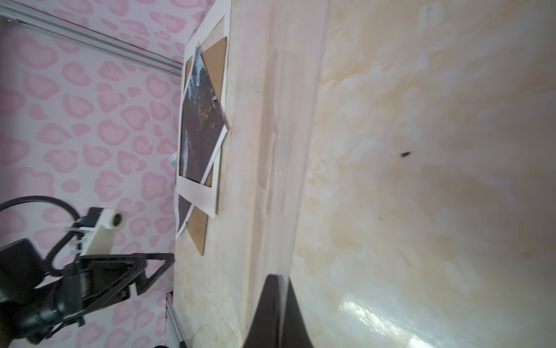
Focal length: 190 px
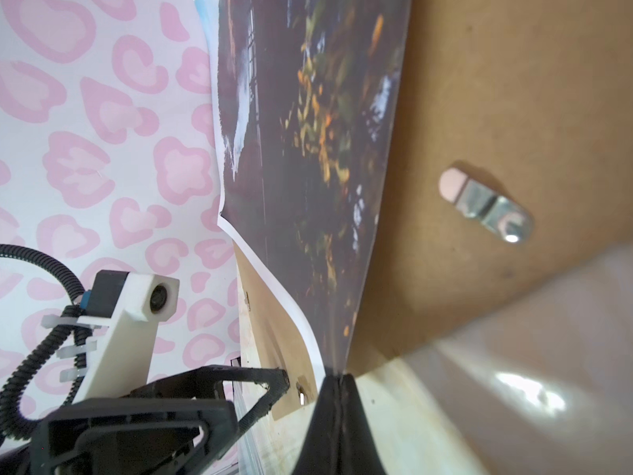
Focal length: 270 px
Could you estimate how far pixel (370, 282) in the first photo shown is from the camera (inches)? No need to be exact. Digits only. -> 6
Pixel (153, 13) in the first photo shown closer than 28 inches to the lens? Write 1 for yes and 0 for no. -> 1
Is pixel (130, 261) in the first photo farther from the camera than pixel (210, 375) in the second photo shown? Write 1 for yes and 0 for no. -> 1
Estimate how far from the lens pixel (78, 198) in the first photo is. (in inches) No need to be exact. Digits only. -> 21
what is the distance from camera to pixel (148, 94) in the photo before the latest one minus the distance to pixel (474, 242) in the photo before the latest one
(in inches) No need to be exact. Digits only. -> 21
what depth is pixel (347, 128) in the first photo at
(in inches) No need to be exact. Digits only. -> 6
